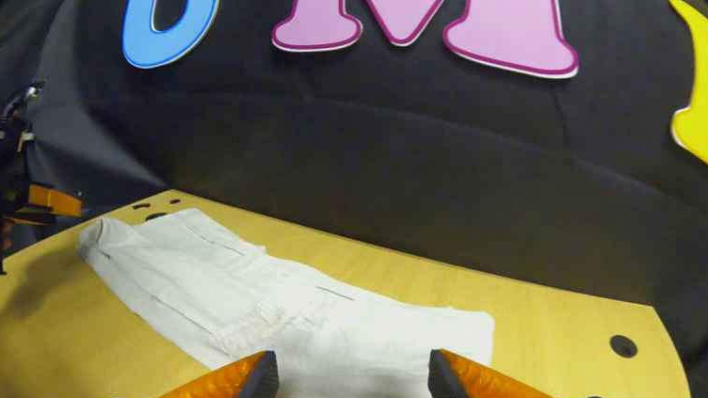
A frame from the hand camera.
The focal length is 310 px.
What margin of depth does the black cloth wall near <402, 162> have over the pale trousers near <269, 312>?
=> about 7.4 cm
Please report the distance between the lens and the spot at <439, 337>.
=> about 27.4 cm
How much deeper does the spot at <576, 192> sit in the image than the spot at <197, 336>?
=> about 4.6 cm
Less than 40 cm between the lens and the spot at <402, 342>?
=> yes
